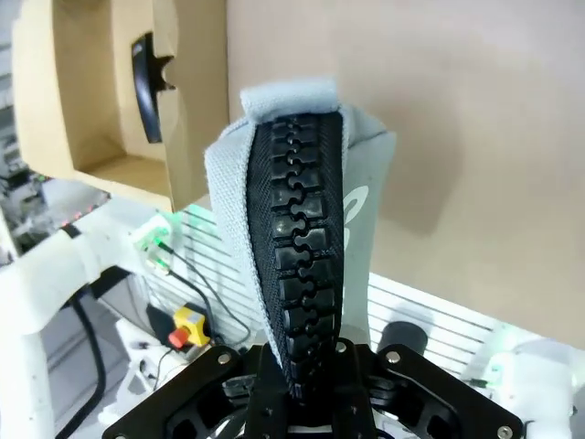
<question>I'd like the distance from the camera to the pouch near (x=362, y=219). Measure in millimetres. Digits only.</question>
<answer>126</answer>
<question>Could you work out the distance between the point at (x=131, y=325) and the pouch near (x=362, y=219)? Measure in millimetres. Digits only.</question>
<answer>887</answer>
<question>how far away is the point at (x=27, y=294) from the camera in this shot
Measure in millimetres. Digits only.</question>
<answer>395</answer>
<question>Camera-to-point at (x=132, y=178) range? Measure in millimetres. Digits only.</question>
<answer>321</answer>
